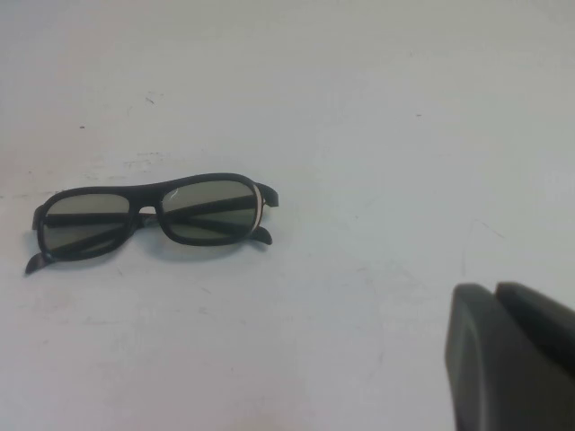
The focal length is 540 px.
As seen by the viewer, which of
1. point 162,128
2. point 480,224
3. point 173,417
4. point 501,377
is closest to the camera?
point 501,377

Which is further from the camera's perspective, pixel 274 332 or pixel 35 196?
pixel 35 196

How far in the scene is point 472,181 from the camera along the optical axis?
351 millimetres

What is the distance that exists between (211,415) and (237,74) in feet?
1.07

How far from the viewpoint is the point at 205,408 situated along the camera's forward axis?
0.821 feet

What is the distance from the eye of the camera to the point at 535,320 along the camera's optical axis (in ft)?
0.30

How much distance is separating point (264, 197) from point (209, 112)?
0.13 meters

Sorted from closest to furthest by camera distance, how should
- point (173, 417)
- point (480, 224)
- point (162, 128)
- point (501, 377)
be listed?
point (501, 377) < point (173, 417) < point (480, 224) < point (162, 128)

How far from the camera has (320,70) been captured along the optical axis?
0.48 m

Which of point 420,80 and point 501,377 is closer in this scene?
point 501,377

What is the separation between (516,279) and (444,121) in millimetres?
156

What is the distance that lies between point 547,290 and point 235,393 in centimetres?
16.6

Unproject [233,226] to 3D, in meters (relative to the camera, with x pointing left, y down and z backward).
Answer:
(0.032, 0.000, -0.328)

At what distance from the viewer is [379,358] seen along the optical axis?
0.26m

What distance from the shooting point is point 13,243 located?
0.35 m

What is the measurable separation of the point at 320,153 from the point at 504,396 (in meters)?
0.33

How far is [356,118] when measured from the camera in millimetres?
419

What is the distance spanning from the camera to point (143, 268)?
1.062ft

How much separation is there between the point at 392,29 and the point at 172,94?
8.65 inches

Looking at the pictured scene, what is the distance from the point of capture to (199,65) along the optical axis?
1.662ft

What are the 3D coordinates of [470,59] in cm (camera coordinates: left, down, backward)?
(-15.6, -14.2, -46.6)

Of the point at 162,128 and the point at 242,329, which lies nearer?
the point at 242,329

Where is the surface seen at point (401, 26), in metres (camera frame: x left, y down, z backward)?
(-0.111, -0.193, -0.528)
